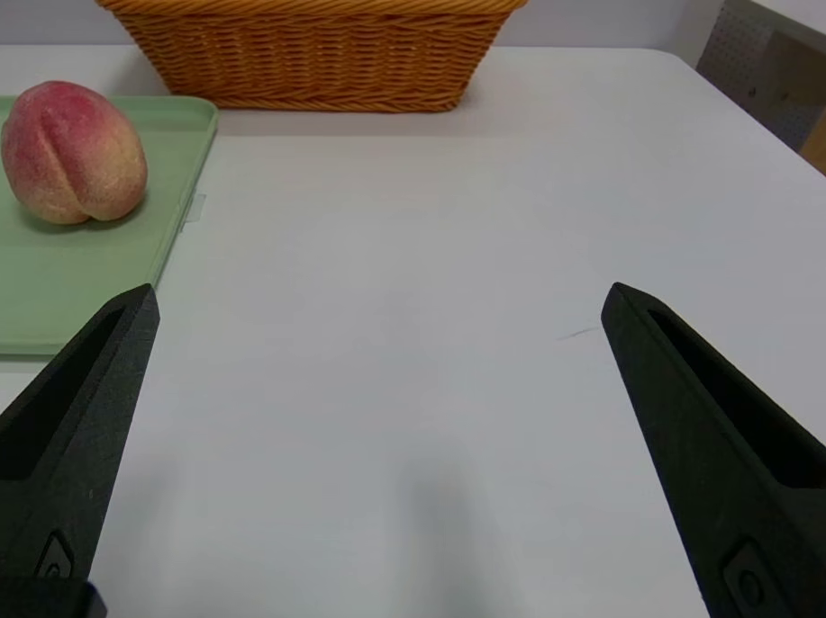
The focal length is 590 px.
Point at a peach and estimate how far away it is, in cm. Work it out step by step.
Pixel: (74, 152)
Edge pixels: (0, 158), (142, 146)
Size in the image = √((142 - 0)² + (158 - 146)²) = 143 px
Actual size ≈ 7.1 cm
Distance = focal length × actual size / size in the image = 590 × 7.1 / 143 = 29.3 cm
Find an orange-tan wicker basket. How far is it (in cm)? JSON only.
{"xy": [324, 58], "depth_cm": 41.3}
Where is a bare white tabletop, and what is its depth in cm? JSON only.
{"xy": [376, 378], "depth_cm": 24.9}
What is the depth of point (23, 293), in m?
0.289
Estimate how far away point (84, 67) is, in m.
0.526
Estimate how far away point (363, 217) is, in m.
0.342
